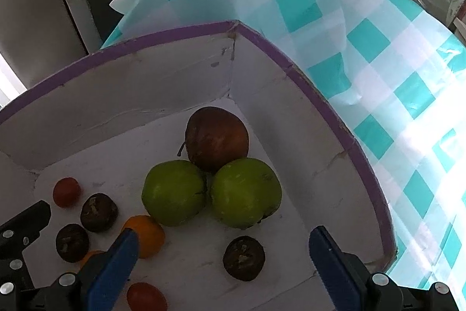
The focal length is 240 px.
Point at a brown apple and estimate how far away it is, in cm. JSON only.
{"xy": [216, 138], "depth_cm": 20.1}
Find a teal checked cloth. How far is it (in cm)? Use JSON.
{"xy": [398, 73], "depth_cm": 27.2}
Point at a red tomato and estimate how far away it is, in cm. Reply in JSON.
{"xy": [146, 301], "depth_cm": 16.6}
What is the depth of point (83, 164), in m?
0.240
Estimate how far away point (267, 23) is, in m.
0.219
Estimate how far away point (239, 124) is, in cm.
21.1
